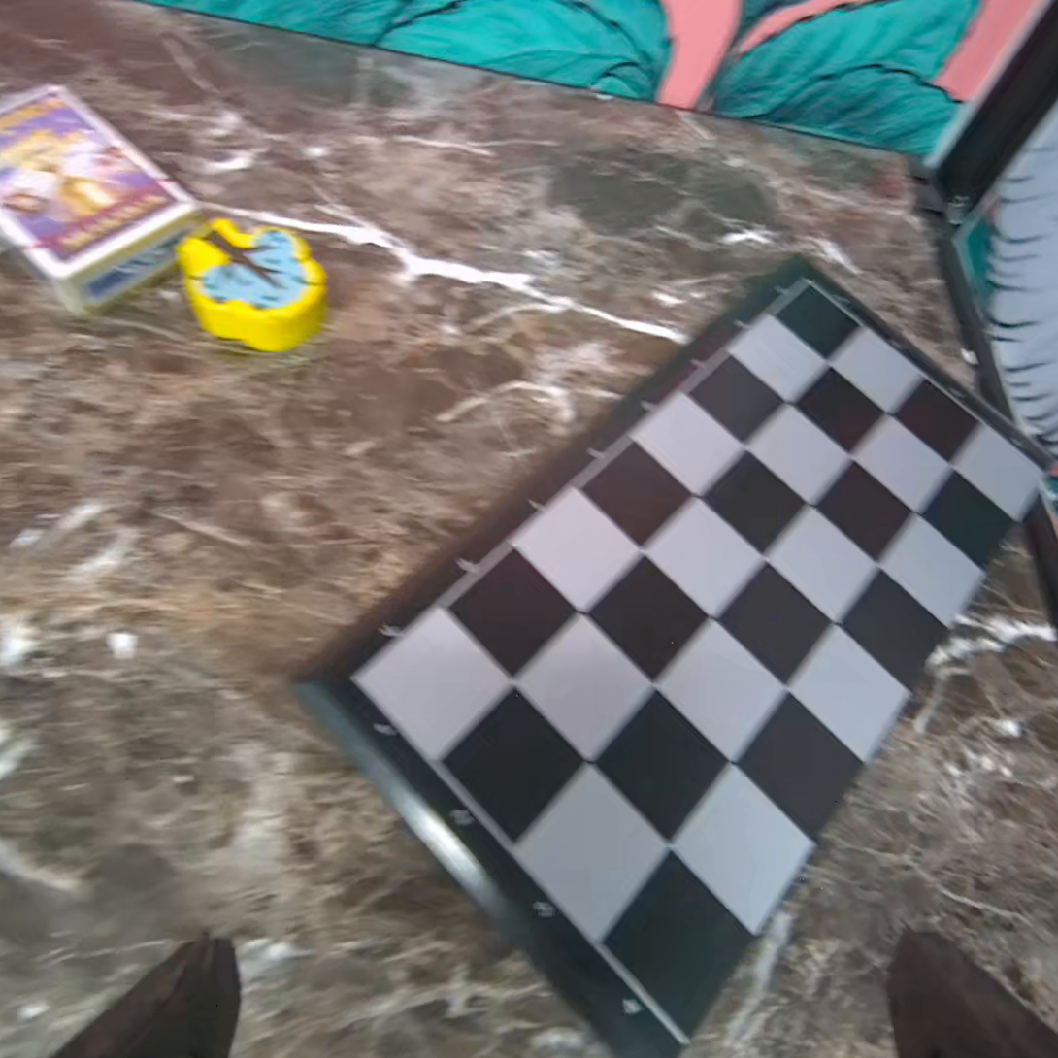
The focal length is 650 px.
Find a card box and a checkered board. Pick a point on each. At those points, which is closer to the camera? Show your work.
Card box: at (60, 183), depth ≈ 25.3 cm
Checkered board: at (688, 656), depth ≈ 21.3 cm
Depths: 21.3 < 25.3
Closer to the camera: checkered board
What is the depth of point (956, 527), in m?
0.258
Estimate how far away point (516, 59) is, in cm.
39.6
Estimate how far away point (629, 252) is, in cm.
32.7
